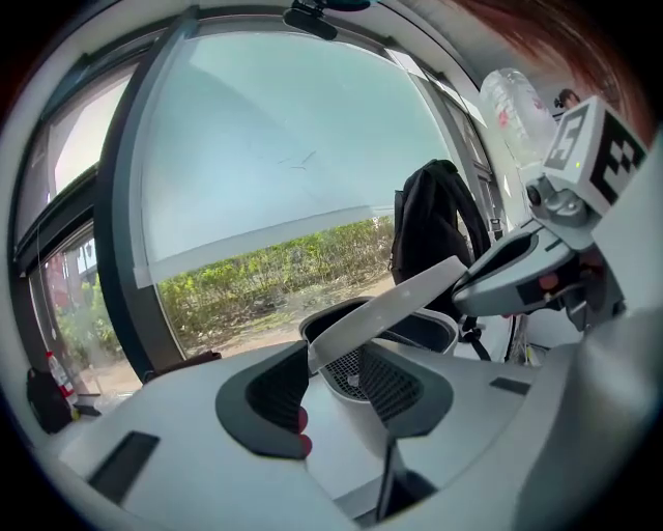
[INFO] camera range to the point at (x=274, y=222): 39.3 centimeters
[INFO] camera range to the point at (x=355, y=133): 49.8 centimeters
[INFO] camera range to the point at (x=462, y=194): 30.2 centimeters
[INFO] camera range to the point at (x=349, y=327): 9.1 centimeters
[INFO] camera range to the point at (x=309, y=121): 42.5 centimeters
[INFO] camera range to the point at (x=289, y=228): 40.9 centimeters
